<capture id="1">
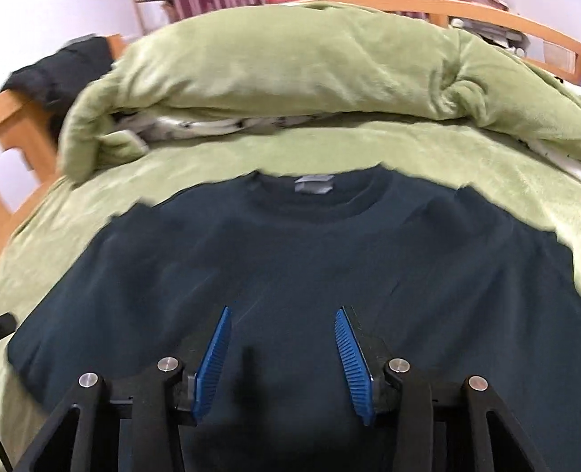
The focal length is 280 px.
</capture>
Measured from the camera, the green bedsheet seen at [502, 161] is 30.0 cm away.
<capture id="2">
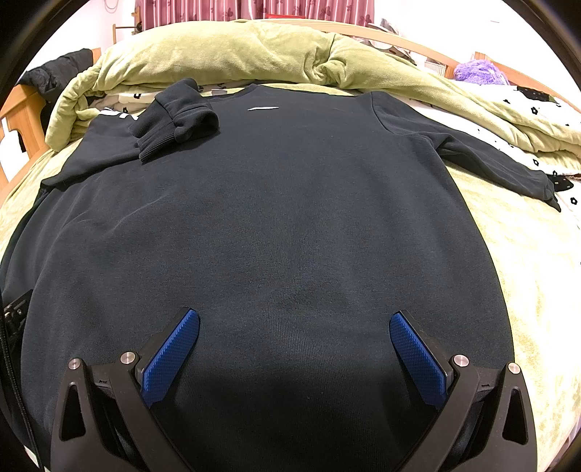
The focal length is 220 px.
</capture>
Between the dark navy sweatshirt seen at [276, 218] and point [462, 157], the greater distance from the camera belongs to point [462, 157].
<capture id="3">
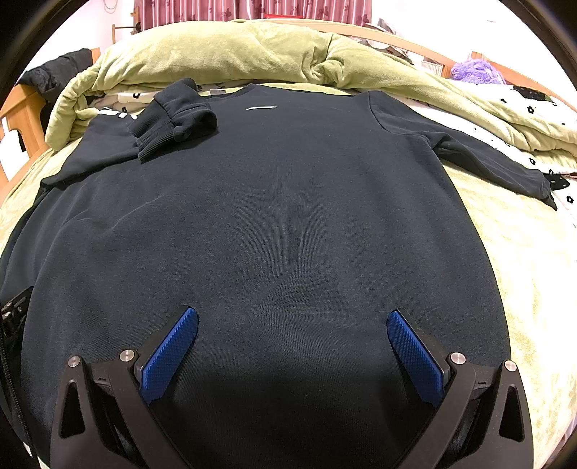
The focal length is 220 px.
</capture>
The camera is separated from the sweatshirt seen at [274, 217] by 13.6 cm.
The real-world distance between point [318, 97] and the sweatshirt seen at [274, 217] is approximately 33.1 cm.
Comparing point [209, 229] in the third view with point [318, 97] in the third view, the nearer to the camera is point [209, 229] in the third view.
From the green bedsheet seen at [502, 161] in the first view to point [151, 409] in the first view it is 44.6 cm.
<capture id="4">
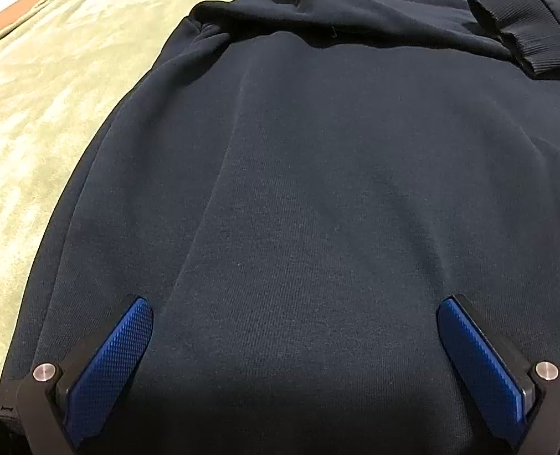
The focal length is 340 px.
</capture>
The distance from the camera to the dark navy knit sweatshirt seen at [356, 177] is 12.4 cm.
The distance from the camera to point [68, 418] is 5.5 cm.
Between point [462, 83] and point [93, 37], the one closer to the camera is point [462, 83].
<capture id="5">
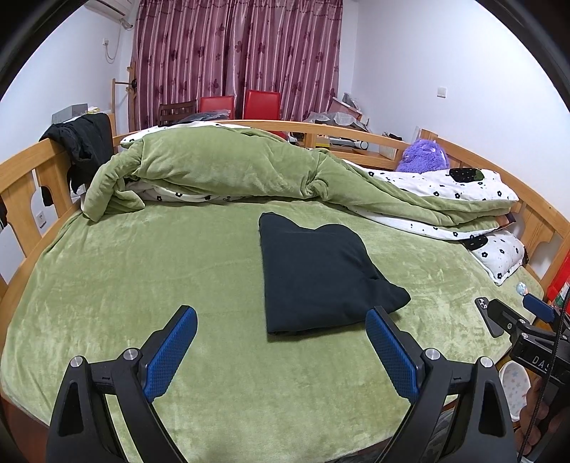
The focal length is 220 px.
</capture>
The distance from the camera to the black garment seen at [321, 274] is 41.8 cm.
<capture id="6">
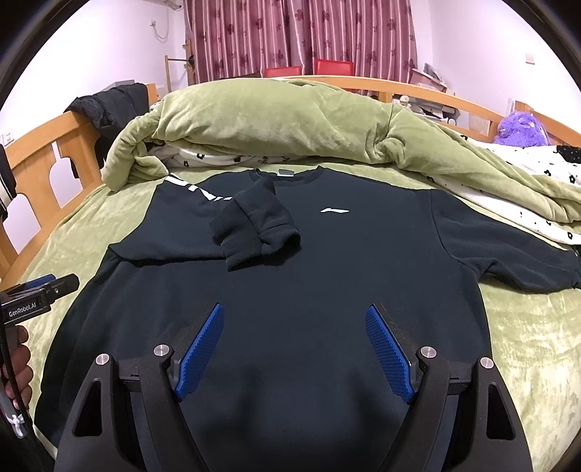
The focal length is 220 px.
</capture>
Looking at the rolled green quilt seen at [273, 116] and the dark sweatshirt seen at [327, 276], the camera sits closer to the dark sweatshirt.
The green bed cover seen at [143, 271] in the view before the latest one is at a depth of 46.1 cm.
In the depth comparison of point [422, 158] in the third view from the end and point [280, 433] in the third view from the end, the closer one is point [280, 433] in the third view from the end.
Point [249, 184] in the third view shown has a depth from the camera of 15.8 cm.
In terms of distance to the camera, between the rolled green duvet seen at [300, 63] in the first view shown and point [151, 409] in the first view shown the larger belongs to the rolled green duvet seen at [300, 63] in the first view shown.
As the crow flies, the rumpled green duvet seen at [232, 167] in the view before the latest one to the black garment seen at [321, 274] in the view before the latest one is 47.8 cm.
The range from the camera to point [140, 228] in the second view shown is 12.9 cm.
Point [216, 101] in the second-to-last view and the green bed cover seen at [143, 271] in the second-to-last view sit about 204.9 cm from each other.
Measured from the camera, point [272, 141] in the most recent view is 49.5 cm away.
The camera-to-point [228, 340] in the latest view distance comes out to 20.1 cm.
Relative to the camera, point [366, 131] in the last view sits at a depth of 49.1 cm.
